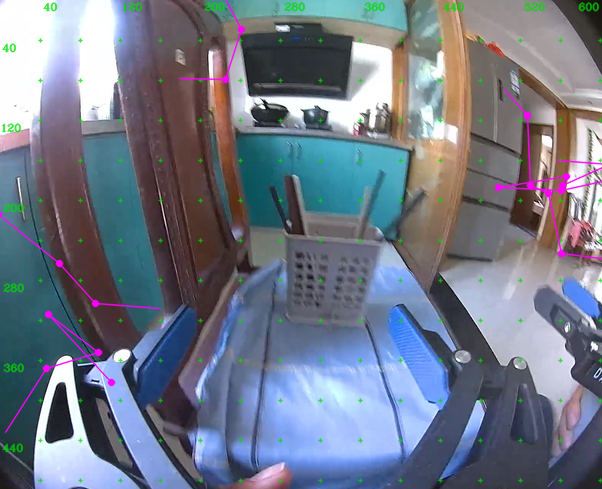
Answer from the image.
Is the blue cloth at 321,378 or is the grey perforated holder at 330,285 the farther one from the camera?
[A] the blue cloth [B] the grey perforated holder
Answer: [B]
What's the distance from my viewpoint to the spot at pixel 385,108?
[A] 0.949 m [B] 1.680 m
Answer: [B]
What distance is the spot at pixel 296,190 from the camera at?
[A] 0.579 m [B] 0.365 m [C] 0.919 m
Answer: [B]
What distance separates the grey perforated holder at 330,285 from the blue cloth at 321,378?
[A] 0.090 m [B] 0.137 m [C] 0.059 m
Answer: [B]
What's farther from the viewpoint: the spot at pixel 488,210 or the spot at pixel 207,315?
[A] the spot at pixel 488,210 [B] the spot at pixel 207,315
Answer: [A]
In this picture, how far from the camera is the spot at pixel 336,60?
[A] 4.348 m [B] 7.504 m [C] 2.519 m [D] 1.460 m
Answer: [D]
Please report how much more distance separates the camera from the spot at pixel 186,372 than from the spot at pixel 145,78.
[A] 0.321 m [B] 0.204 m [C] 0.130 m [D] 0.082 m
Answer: [D]
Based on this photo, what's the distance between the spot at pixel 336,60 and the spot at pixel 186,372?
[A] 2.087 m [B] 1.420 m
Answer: [A]
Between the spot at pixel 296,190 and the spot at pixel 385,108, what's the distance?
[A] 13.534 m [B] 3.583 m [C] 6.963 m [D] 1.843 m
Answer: [D]
